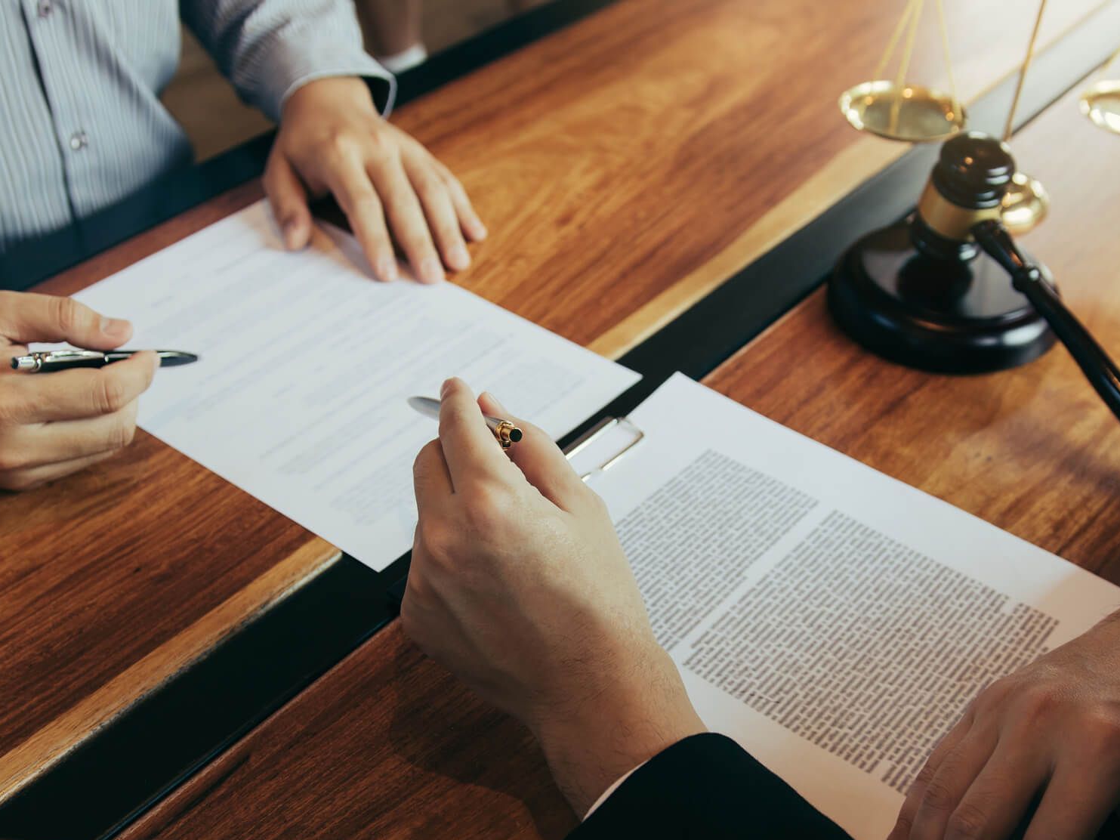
Q: what is distance of the scale pan @ x=902, y=112 to the camera
A: around 854 millimetres
Q: what is distance of the black and silver pen @ x=91, y=359 to the camera
A: around 750 millimetres
Q: what is distance of the round sound block @ x=934, y=306 to the camera
A: around 821 millimetres
Q: what is distance of the white printed document @ x=328, y=372 to the camera
A: around 812 millimetres
Q: what is distance of the spot at pixel x=611, y=650 to the camera
A: around 614 millimetres
Q: what is distance of the spot at pixel x=494, y=560 to the camera
A: around 608 millimetres
Q: Could you estimate how far the spot at pixel x=1102, y=45 is from the camera?
A: around 1140 millimetres
Q: Tell me how far into the scene the spot at pixel x=704, y=210 sits, measured from the camera.
A: around 951 millimetres
